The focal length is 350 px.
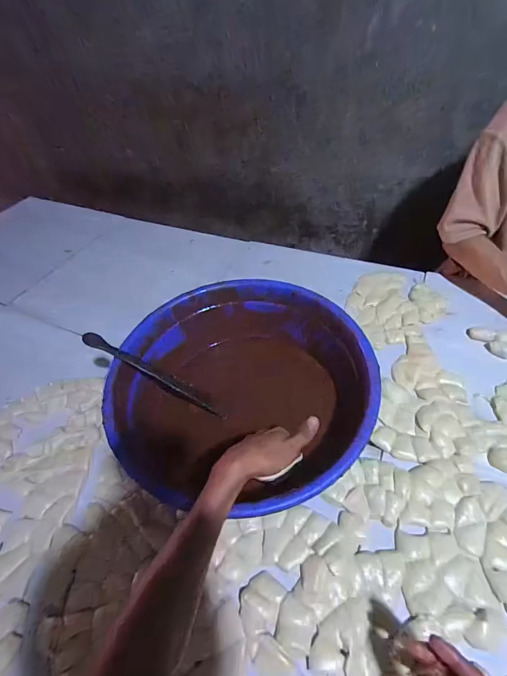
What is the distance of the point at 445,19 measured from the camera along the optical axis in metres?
0.803

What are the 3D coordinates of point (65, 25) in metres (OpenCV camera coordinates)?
(-0.580, -0.962, 1.064)

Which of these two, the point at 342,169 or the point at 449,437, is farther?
the point at 342,169

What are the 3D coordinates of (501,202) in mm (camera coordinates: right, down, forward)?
(508, -278, 709)

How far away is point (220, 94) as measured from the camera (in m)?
1.113

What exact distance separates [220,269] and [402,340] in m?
0.539

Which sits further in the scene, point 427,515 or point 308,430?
point 427,515

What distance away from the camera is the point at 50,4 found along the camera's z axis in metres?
1.076

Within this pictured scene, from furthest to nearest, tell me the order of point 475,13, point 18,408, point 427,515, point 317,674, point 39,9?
point 39,9 → point 475,13 → point 18,408 → point 427,515 → point 317,674

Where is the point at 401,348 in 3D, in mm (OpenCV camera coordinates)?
(310, 23, 725)

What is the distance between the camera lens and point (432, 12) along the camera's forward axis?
2.648 ft

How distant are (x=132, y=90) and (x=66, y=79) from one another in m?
0.232

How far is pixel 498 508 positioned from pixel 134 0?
4.753ft

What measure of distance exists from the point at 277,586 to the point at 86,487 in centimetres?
35.0

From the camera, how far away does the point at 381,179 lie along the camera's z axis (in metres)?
1.114

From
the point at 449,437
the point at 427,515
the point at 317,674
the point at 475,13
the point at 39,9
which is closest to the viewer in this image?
the point at 317,674

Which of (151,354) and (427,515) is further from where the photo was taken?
(151,354)

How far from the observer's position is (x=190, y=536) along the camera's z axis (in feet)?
1.144

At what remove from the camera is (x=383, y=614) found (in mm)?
451

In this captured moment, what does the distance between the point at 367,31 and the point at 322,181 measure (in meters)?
0.400

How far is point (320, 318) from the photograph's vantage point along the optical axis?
653 mm

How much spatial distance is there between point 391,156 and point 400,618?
1.128 meters

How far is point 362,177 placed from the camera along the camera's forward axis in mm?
1136
